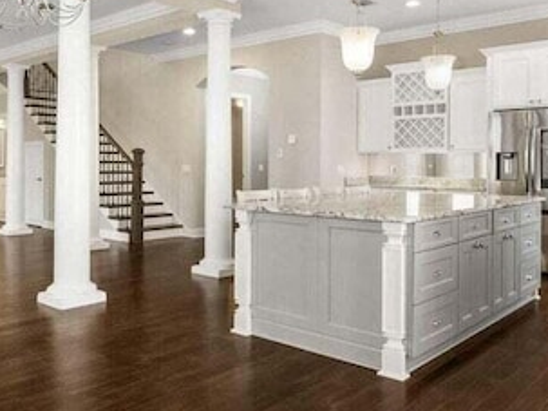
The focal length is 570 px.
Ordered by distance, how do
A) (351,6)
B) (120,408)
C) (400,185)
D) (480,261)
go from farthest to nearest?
(400,185) → (351,6) → (480,261) → (120,408)

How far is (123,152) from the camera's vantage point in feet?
31.2

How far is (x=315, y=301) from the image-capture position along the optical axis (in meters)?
3.75

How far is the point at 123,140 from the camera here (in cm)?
1018

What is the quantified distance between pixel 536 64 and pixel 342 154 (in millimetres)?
2637

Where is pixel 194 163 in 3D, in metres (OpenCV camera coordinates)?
(-1.39, -0.73, 9.68)

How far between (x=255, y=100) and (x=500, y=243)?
23.0 ft

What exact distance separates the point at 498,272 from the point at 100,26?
551 centimetres

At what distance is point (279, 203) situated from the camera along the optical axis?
13.3 ft

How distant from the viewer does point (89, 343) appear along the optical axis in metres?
3.86

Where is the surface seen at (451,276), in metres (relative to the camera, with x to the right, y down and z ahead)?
(1.14, 0.44, 3.78)

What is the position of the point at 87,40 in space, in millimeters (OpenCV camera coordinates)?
(-1635, -1444, 4773)

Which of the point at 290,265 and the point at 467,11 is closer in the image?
the point at 290,265

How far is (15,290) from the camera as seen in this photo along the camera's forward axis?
534cm

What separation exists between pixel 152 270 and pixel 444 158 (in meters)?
4.14

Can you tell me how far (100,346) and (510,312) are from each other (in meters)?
3.22

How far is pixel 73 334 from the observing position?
159 inches

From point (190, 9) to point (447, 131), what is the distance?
11.7 feet

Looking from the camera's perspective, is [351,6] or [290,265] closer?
[290,265]

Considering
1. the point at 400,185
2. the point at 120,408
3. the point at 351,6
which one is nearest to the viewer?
the point at 120,408

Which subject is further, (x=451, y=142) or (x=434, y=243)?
(x=451, y=142)

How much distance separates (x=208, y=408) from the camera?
2903 millimetres

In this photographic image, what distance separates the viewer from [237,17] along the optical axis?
617cm
